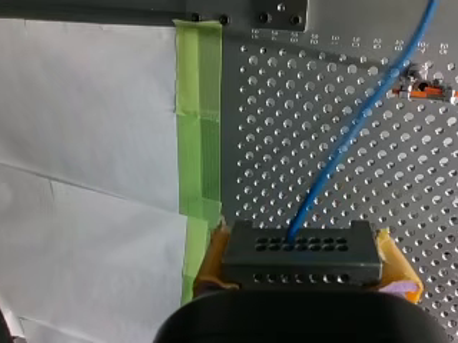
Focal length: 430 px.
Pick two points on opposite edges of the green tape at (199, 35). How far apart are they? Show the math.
True size: about 4.8 cm
Edges: (178, 161), (219, 160)
Size in pixels = sqrt((219 - 178)^2 + (161 - 160)^2) = 41 px
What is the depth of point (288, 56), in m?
0.43
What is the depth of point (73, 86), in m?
0.49
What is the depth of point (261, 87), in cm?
44.2
